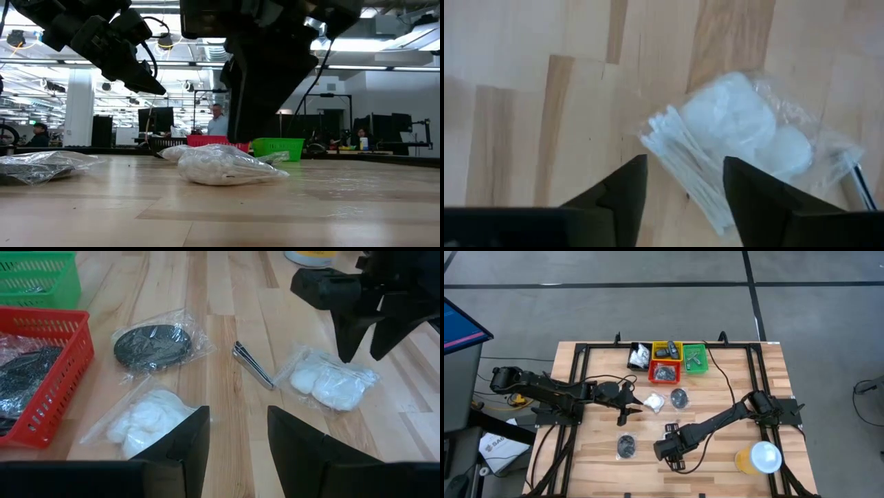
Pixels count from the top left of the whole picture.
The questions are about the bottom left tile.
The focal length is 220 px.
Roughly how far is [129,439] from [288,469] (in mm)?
159

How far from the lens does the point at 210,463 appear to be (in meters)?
0.21

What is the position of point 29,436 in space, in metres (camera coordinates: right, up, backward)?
(-0.161, -0.051, -0.185)

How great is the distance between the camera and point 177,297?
0.37 metres

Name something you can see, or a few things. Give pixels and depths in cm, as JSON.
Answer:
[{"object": "bagged dark disc", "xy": [153, 346], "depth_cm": 29.2}, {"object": "red bin", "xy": [65, 381], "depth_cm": 22.6}, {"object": "white packet", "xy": [148, 419], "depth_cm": 20.9}, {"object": "nail clipper", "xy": [253, 365], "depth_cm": 27.5}]

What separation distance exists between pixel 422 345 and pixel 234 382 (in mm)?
292

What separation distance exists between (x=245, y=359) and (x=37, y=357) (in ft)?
0.78

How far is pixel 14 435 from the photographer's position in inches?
6.50

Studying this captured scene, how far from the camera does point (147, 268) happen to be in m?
0.42

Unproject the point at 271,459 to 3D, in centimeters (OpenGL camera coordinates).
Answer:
(4.8, -8.1, -21.6)

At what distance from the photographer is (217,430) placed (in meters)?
0.23

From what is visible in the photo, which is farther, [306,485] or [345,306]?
[345,306]

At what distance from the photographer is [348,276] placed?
17.4cm

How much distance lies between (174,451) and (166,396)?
0.596 ft

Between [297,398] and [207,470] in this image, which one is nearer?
[207,470]

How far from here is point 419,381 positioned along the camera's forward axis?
28.4 centimetres

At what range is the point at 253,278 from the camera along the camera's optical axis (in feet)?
1.38

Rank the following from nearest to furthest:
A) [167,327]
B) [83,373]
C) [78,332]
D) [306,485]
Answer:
[306,485] < [78,332] < [83,373] < [167,327]
